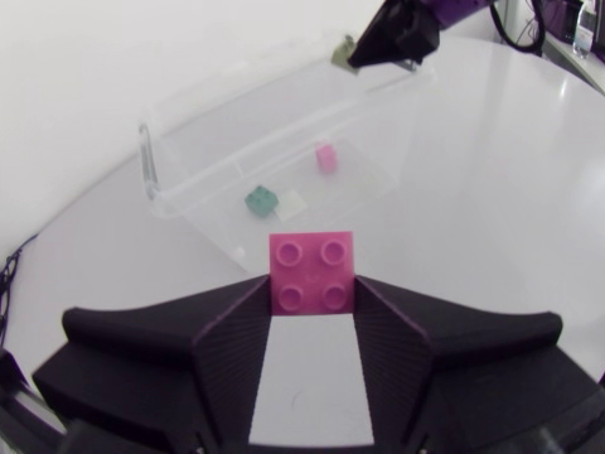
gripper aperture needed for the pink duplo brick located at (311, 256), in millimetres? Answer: 31
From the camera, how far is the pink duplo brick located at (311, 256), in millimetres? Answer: 104
